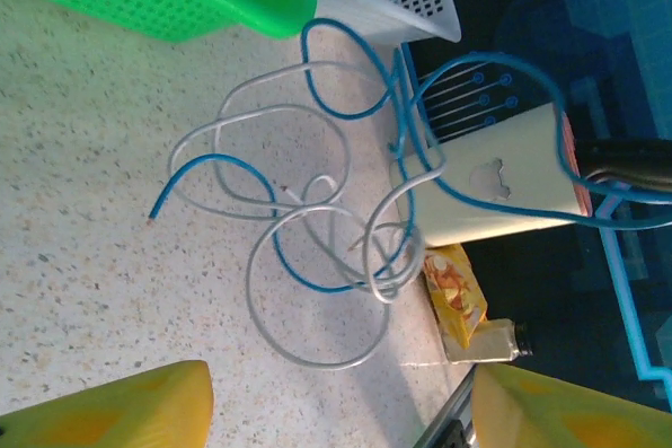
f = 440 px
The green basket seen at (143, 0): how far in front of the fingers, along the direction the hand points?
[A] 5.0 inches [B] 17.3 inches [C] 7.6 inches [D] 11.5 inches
C
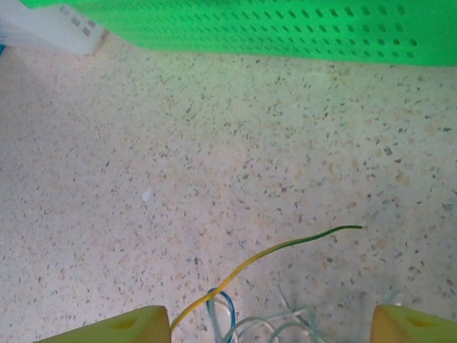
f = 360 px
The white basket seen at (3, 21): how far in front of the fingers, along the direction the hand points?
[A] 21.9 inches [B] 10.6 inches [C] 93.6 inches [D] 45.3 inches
B
